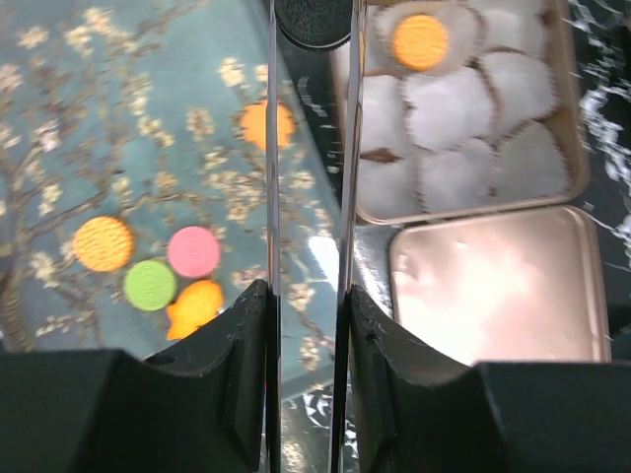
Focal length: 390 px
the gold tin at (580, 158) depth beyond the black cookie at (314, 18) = 0.161 metres
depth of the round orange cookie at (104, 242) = 0.326 metres
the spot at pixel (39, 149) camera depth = 0.337 metres
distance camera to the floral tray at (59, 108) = 0.337 metres
